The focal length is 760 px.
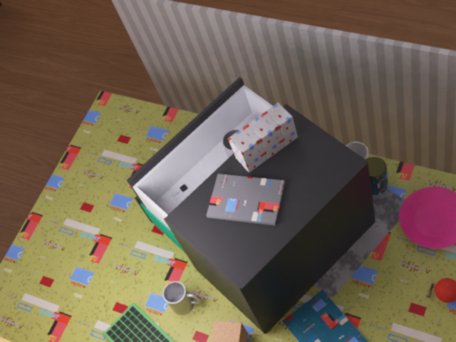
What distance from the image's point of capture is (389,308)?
6.979 ft

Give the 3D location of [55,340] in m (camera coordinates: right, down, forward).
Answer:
(-0.522, 0.511, 2.305)

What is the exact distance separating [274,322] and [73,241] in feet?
2.407

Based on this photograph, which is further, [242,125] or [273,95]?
[273,95]

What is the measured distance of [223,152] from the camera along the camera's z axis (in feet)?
7.546

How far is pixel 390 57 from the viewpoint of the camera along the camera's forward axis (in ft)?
7.755

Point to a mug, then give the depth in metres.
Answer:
(179,298), 2.280 metres

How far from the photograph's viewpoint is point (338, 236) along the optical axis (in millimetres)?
2129

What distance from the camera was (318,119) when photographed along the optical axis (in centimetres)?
285.3

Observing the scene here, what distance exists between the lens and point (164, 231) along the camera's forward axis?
2350 millimetres

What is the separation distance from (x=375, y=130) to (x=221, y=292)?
914mm

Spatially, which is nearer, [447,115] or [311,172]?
[311,172]

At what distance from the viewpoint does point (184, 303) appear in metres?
2.196

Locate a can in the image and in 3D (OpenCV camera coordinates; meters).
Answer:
(377,174), at (0.437, 0.011, 2.222)

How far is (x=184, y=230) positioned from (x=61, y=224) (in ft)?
2.200

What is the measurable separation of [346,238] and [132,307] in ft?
2.200

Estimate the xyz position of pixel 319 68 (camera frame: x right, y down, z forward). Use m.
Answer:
(0.308, -0.346, 2.565)

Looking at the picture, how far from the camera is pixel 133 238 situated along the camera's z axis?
2.425 meters

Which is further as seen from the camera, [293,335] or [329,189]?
[293,335]
